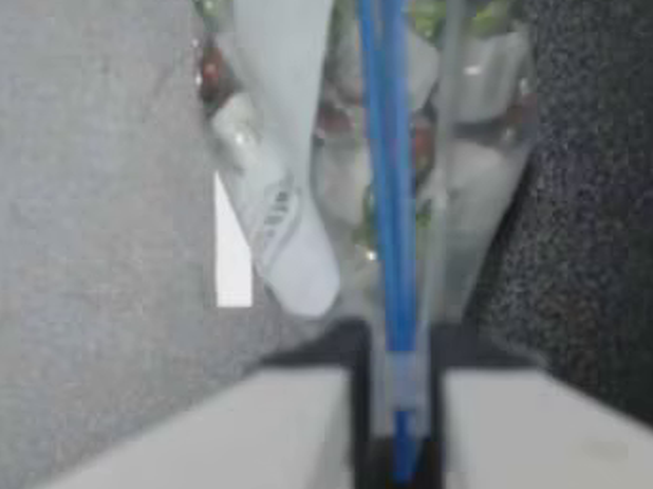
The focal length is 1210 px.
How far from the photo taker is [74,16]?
278 mm

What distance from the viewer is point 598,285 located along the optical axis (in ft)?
0.88

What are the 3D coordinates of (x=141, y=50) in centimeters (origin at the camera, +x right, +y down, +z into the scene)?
(-4.2, -4.4, 27.7)

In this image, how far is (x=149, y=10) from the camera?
278mm

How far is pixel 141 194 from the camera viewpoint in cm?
27.5

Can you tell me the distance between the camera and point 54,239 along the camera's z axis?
0.903 feet

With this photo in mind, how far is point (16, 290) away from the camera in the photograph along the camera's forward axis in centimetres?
27.5

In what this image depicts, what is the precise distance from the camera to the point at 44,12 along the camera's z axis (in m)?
0.28

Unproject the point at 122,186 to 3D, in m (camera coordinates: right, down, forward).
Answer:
(-0.046, -0.013, 0.276)

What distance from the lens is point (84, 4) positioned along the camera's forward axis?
0.912ft

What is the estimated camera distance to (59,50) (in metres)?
0.28
